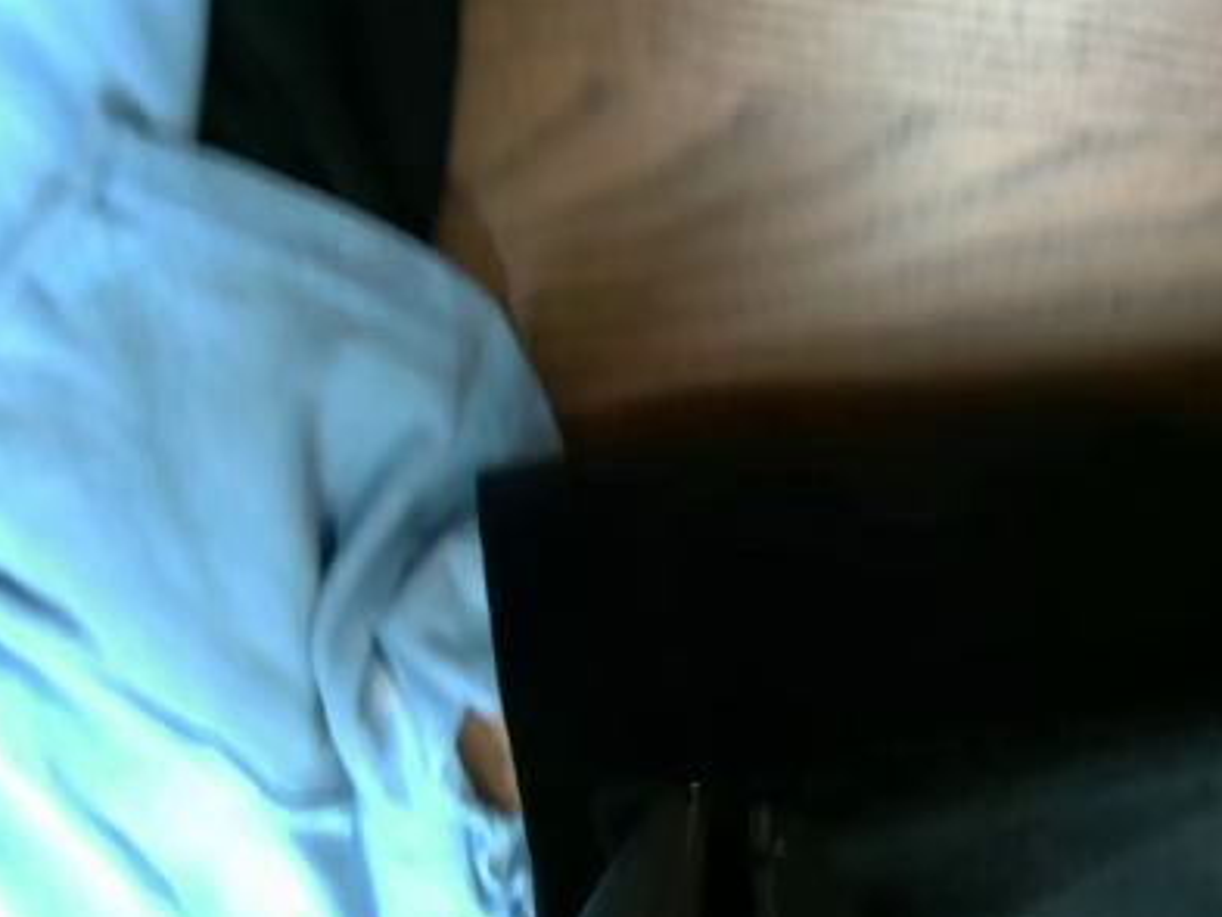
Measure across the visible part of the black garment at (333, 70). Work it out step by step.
Actual span ≈ 4.0 cm
Opposite edges: (210, 62), (452, 78)
Span in pixels = √((452 − 210)² + (78 − 62)²) = 243 px
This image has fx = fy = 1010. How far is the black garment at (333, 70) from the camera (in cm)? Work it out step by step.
Distance = focal length × actual span ÷ span in pixels = 1010 × 4.0 ÷ 243 = 16.6 cm
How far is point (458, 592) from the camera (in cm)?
22.0
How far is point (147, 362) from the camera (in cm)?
18.0
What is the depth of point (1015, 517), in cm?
21.9
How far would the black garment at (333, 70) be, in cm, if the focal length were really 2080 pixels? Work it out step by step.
Distance = focal length × actual span ÷ span in pixels = 2080 × 4.0 ÷ 243 = 34.2 cm
